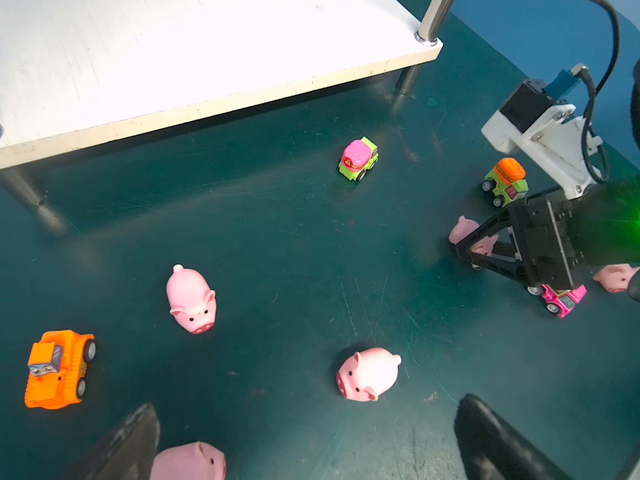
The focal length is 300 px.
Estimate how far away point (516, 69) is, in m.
0.523
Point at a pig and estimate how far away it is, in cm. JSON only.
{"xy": [368, 374], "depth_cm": 21.8}
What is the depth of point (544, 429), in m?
0.250
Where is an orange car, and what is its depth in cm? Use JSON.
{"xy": [65, 350], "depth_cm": 19.2}
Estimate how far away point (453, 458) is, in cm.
22.7
